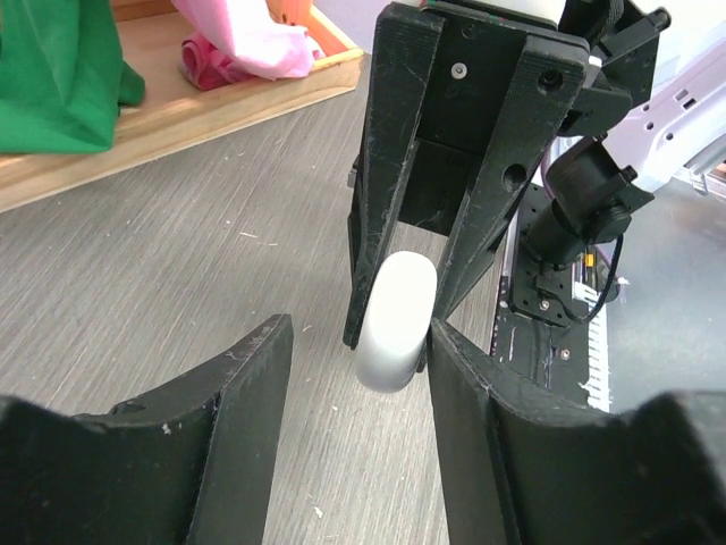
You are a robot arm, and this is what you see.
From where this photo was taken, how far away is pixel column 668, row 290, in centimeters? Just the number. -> 54.5
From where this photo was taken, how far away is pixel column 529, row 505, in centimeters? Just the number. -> 6.4
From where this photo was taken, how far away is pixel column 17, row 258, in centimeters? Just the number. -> 37.4
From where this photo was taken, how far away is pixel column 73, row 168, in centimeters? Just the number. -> 40.5
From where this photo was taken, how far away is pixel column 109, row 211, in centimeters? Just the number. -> 41.8
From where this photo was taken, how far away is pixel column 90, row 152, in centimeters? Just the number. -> 37.1
